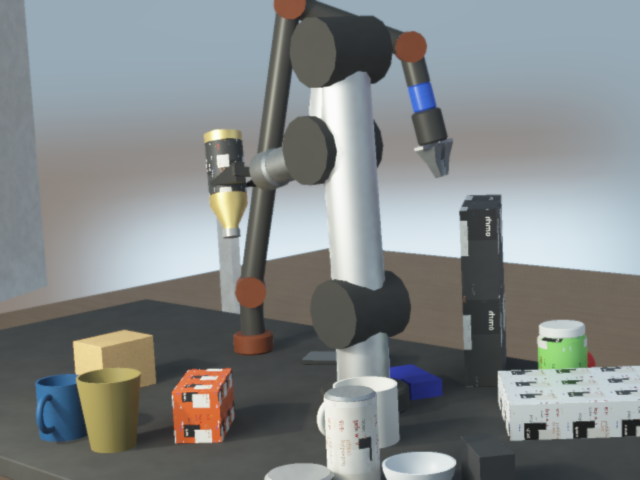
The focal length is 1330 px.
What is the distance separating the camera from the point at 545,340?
2.027m

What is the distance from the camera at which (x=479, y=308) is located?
2108 millimetres

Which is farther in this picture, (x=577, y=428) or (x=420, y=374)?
(x=420, y=374)

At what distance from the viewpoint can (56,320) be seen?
2.848 metres

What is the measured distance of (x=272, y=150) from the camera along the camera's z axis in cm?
211.0

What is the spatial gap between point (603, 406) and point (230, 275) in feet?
10.999

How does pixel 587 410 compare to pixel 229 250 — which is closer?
pixel 587 410

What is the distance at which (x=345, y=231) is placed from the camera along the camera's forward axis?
196.1 centimetres

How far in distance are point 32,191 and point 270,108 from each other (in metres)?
5.230

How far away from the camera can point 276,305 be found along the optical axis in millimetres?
6616

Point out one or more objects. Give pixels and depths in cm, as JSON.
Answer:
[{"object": "box", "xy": [482, 289], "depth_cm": 210.3}]

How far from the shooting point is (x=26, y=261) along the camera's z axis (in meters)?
7.333

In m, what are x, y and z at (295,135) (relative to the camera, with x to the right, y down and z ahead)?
(-0.037, -0.156, 1.987)

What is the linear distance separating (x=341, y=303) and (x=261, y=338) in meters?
0.494

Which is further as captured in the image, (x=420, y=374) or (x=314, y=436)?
(x=420, y=374)

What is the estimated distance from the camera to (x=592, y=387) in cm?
189.3

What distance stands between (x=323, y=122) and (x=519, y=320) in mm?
4152

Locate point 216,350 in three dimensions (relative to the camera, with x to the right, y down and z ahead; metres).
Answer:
(-0.193, 0.206, 2.484)
